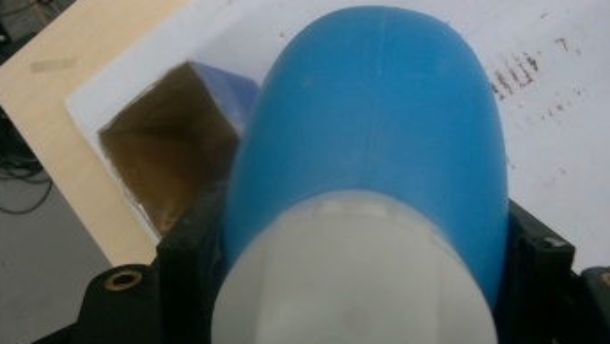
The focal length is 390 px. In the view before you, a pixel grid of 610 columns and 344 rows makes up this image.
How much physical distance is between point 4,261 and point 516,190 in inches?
60.96

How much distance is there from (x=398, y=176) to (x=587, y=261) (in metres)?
0.471

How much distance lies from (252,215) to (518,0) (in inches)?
16.99

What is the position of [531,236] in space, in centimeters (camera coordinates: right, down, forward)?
(4.6, 1.3, 7.8)

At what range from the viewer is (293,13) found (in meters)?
0.426

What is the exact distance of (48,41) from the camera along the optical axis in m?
0.490

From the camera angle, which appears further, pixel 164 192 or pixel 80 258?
pixel 80 258

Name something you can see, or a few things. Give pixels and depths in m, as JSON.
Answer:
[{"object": "bottle", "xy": [375, 133], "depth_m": 0.074}]

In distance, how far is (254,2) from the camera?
42.9cm

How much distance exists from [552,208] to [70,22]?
61.3 cm

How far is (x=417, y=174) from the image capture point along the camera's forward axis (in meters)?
0.072

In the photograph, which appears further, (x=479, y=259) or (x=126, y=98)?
(x=126, y=98)

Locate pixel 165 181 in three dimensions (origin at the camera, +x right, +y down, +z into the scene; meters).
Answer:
(-0.126, 0.009, 0.349)

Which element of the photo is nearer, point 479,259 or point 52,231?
point 479,259

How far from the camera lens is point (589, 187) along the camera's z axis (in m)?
0.410

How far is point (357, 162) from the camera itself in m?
0.072

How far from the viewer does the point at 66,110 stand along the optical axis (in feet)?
1.634

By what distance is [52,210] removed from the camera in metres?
1.238
